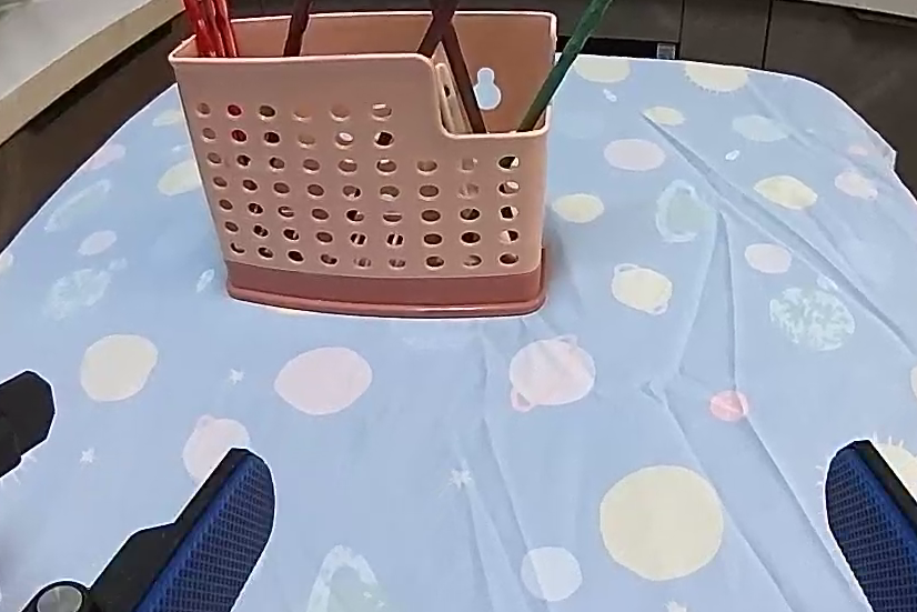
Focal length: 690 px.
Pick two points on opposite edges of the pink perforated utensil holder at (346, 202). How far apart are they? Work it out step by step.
True size: about 15.9 cm
Opposite edges: (363, 13), (363, 313)
Size in pixels = 313 - 13 = 300 px
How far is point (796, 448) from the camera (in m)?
0.296
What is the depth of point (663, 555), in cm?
25.4
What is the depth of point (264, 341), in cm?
34.1
